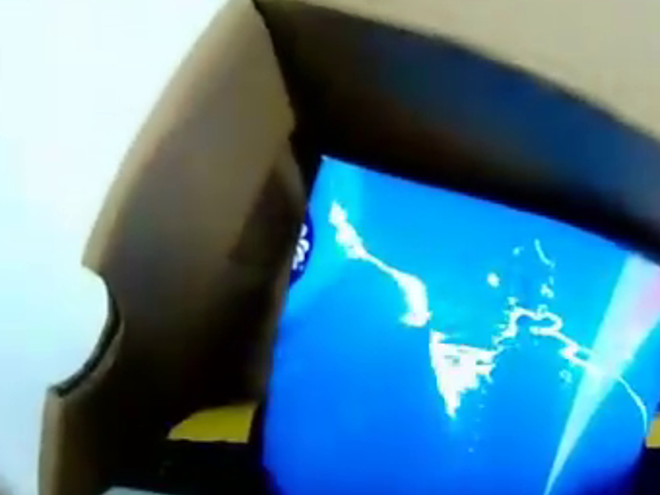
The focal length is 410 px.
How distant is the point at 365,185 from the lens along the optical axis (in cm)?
8.4

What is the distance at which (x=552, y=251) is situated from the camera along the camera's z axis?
0.07m

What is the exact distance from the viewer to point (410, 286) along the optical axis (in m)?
0.08

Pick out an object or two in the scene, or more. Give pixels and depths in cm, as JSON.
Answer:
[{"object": "open cardboard box", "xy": [593, 45], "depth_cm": 4.7}, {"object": "shiny blue packet", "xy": [457, 472], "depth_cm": 7.1}]

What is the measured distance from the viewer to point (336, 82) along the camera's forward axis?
0.09 m

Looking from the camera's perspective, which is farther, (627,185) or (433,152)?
(433,152)

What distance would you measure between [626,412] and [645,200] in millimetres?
46

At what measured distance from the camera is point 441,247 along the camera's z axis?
7.8cm

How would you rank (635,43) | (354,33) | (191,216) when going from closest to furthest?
(635,43), (354,33), (191,216)

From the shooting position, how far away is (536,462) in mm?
67

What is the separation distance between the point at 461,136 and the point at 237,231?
6.0 centimetres

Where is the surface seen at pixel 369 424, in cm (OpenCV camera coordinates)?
(0.7, 3.6, 7.7)

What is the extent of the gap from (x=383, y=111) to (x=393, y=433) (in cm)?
6.9

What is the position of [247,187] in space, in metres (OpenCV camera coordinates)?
(-0.021, -0.015, 0.100)

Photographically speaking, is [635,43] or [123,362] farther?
[123,362]

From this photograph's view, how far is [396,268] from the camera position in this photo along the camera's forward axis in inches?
3.13

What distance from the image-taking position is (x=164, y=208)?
7.9cm
